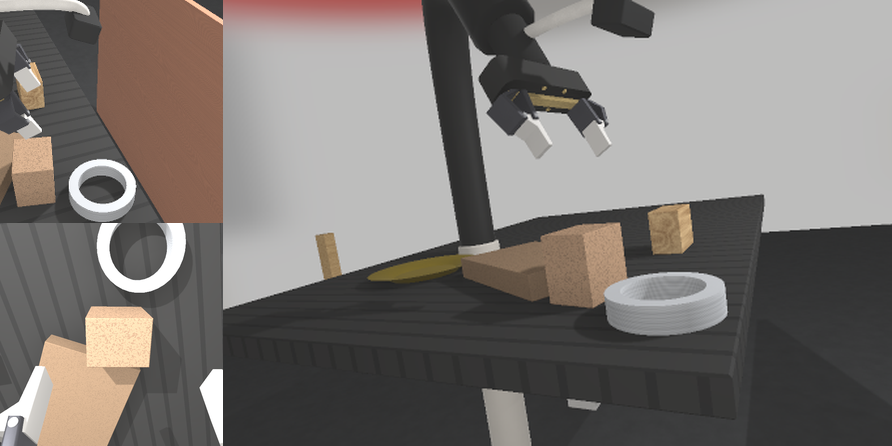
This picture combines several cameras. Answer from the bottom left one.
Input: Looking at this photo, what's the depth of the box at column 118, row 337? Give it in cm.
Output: Close to 19.6 cm.
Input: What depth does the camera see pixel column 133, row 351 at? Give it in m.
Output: I'd estimate 0.202 m.
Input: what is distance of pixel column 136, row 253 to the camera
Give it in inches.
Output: I'd estimate 9.5 in.
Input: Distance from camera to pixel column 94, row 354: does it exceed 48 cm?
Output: no
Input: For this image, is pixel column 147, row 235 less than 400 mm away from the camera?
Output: yes
